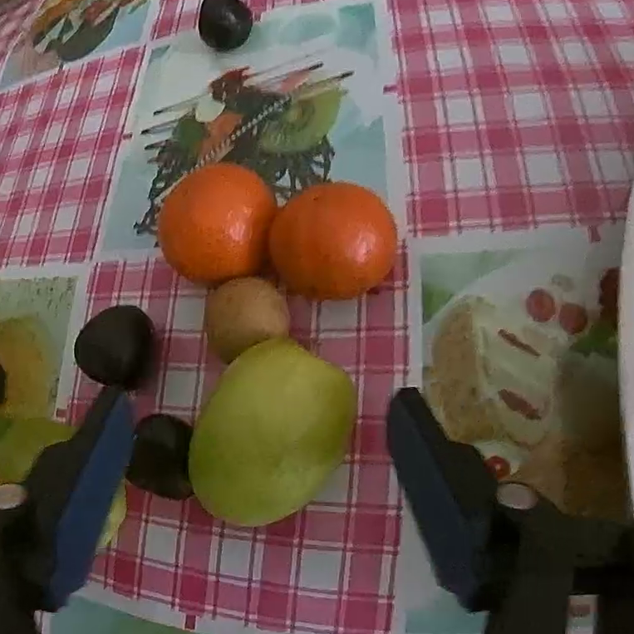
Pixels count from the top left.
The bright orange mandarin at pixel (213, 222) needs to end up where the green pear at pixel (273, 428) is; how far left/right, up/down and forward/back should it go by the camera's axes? Right: 1 inch, down: 2 inches, back: 1 inch
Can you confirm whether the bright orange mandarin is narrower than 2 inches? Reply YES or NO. YES
